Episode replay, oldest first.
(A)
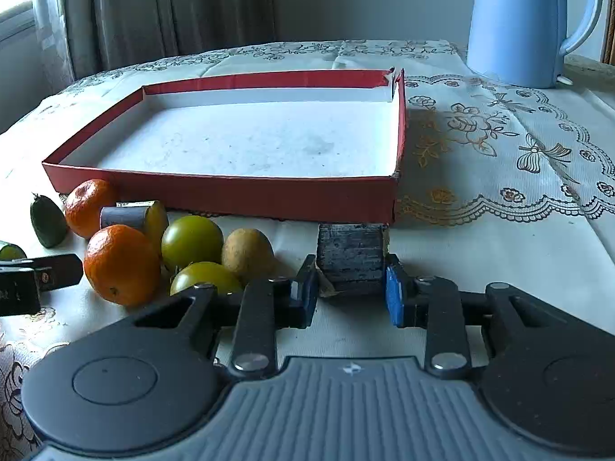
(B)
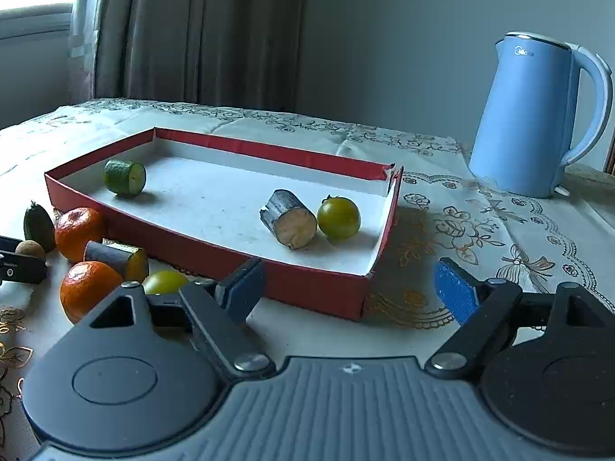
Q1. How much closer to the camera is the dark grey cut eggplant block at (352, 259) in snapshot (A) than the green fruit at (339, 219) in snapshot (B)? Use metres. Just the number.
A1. 0.131

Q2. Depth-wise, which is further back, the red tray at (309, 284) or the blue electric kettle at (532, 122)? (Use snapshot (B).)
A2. blue electric kettle

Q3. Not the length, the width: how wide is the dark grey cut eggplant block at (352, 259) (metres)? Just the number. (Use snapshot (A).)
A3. 0.027

